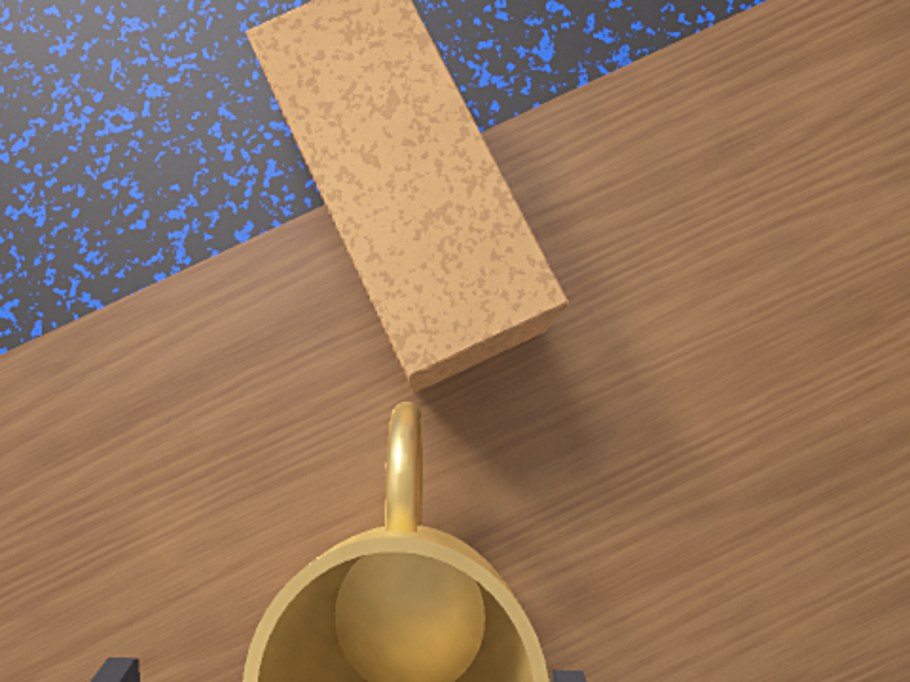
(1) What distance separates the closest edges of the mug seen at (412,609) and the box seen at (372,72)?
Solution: about 0.8 cm
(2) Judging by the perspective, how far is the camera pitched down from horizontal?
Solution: about 81 deg
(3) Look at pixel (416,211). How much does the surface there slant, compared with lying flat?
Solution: about 0 deg
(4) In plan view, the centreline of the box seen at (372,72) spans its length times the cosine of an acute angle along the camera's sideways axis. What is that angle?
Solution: about 64 deg
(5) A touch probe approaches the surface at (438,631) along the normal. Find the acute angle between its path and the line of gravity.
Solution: about 0 deg
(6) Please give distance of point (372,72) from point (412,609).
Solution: about 21.1 cm
